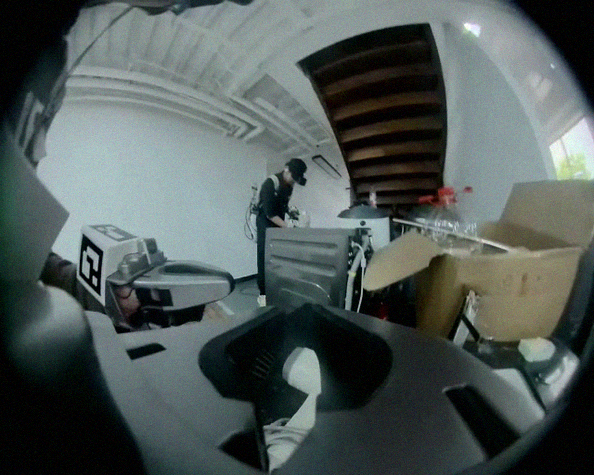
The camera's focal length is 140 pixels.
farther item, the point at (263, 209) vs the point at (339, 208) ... point at (339, 208)
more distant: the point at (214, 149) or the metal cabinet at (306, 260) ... point at (214, 149)
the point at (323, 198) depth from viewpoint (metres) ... 3.73
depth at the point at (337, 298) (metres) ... 0.57
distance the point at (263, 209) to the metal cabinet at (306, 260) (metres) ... 1.00
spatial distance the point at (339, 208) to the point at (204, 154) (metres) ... 3.97
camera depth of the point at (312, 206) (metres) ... 3.37
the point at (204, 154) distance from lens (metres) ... 1.55
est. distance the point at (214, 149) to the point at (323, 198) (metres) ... 2.82
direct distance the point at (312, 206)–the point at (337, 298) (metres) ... 2.98
